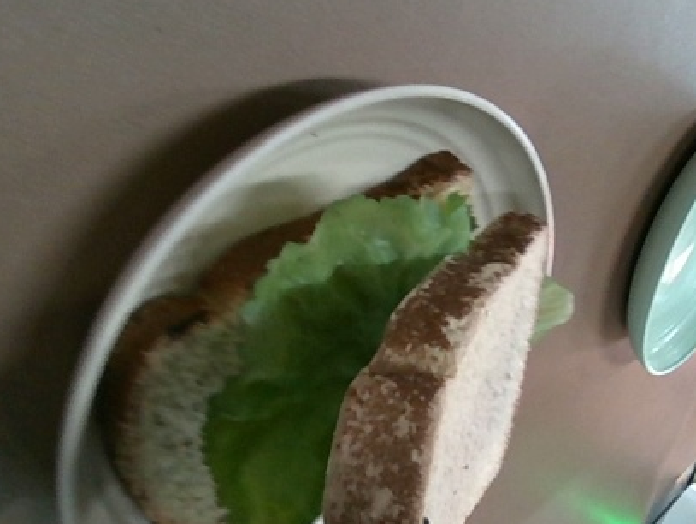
**If I'm looking through this camera, how far away is the lettuce leaf located at [320, 351]?**
Maybe 20 cm.

**Please determine how far apart the bottom bread slice located at [166, 403] and the lettuce leaf located at [320, 351] are.**
5 cm

**Please tell me the depth of the spot at pixel [495, 461] as seen from the camera.**
Its depth is about 19 cm.

**9.9 cm: is the bottom bread slice located at [166, 403] farther than that from the camera? True or false?**
True

**How far do you reckon the spot at pixel [137, 180] is from the spot at pixel [467, 257]?**
It's about 8 cm.

**What depth would a depth sensor at the camera report for the spot at pixel [467, 257]?**
About 16 cm.

**What's the camera depth reading for the spot at pixel [583, 45]?**
Maybe 27 cm.

